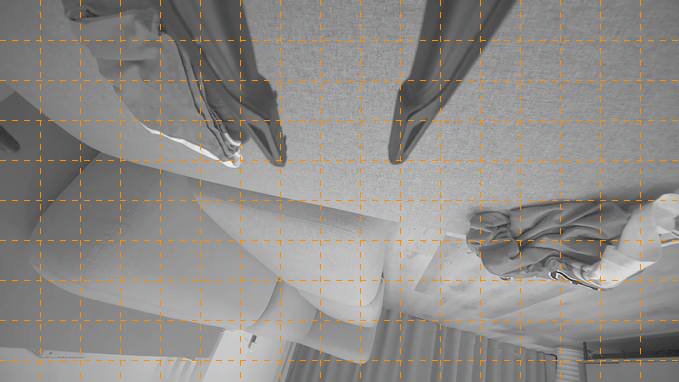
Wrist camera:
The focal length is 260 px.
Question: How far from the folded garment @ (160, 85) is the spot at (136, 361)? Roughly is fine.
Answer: I get 75 inches.

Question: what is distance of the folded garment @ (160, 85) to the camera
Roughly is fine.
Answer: Depth: 9 inches.

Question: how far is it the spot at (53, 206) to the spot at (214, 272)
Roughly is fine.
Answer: Roughly 21 inches in a straight line.

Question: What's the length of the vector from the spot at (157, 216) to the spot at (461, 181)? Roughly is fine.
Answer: About 32 inches.

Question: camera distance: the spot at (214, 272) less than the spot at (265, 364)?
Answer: yes

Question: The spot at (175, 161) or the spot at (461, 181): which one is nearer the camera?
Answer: The spot at (461, 181) is in front.

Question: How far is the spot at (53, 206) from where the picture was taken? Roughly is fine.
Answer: Looks like 27 inches.

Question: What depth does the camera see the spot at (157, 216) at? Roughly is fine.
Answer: 29 inches, roughly.

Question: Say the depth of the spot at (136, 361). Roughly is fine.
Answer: Close to 55 inches.

